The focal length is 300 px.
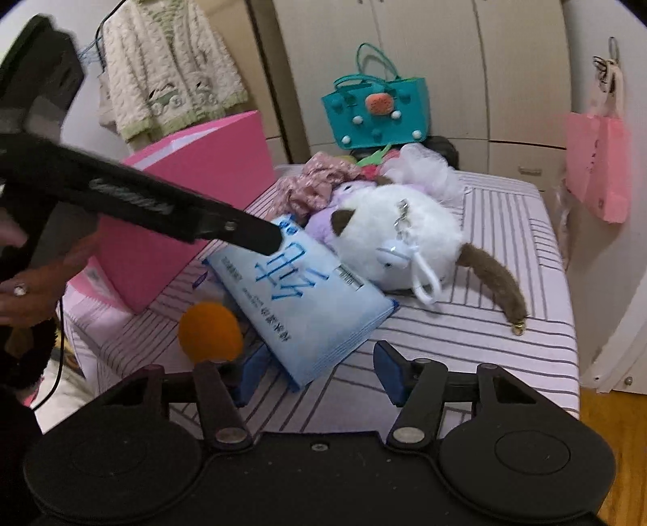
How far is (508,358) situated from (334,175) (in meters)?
0.209

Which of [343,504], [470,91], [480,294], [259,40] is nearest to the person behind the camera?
[343,504]

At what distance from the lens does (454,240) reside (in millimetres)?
159

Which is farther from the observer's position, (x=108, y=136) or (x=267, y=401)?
(x=108, y=136)

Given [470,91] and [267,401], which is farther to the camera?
[470,91]

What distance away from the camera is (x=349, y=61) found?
0.827m

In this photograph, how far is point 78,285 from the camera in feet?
0.884

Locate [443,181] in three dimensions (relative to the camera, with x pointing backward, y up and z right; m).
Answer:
(-0.254, 0.093, 0.116)

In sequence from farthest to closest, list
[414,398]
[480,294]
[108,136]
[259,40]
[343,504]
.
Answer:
[108,136] → [259,40] → [480,294] → [414,398] → [343,504]

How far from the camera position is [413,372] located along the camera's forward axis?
10.0 cm

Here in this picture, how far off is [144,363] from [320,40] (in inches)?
42.66

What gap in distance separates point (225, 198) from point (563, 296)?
336mm

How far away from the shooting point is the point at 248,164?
1.143 feet

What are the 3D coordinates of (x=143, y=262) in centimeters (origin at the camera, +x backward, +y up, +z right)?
(-23.3, 1.6, -15.5)

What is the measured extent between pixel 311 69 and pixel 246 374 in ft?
3.617

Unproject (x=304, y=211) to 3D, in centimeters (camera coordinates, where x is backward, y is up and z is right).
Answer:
(-25.3, 5.9, -1.3)

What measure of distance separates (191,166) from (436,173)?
0.778 ft

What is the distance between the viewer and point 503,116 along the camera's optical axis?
776 mm

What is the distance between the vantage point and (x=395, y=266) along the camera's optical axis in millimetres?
164

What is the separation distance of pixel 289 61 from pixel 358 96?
362mm

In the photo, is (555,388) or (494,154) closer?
(555,388)

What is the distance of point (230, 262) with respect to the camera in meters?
0.200

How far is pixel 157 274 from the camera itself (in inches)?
9.77
